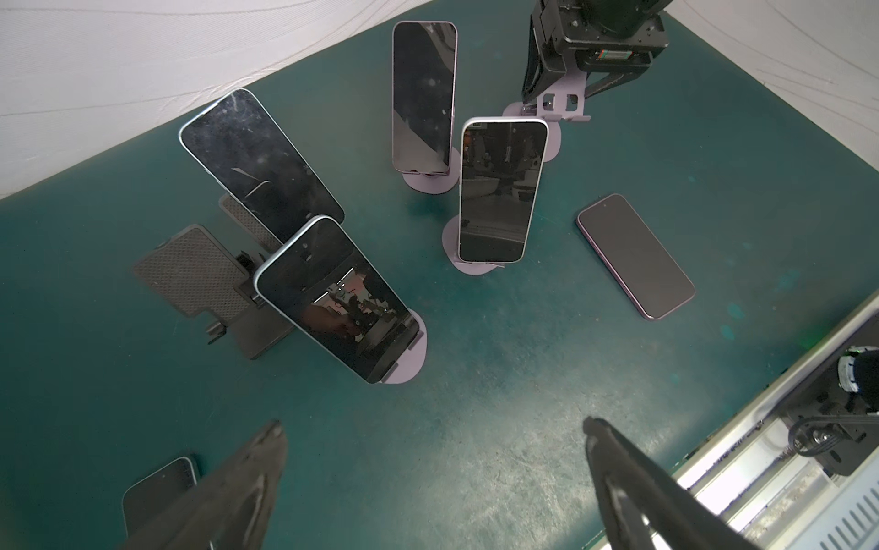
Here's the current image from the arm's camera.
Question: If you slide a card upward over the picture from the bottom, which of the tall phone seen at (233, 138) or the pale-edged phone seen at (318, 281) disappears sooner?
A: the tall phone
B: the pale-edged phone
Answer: B: the pale-edged phone

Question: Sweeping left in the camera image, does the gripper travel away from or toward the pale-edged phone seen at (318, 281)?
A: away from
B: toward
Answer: B: toward

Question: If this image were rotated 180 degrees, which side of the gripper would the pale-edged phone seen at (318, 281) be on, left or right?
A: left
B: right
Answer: B: right

